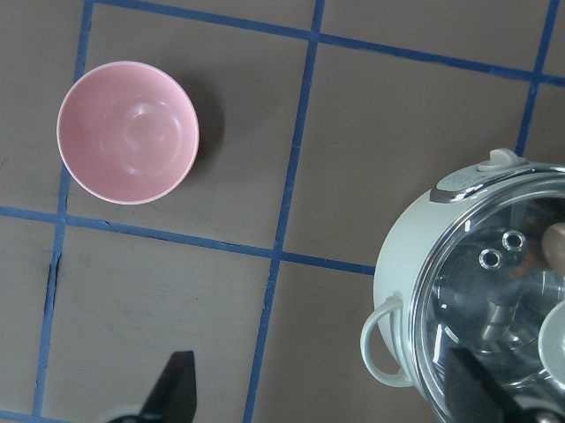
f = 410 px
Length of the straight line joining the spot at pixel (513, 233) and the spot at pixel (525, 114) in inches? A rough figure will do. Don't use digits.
Six inches.

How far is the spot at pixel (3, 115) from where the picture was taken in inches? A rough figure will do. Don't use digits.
Seventeen inches.

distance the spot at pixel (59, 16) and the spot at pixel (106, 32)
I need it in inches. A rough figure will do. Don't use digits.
Two inches.

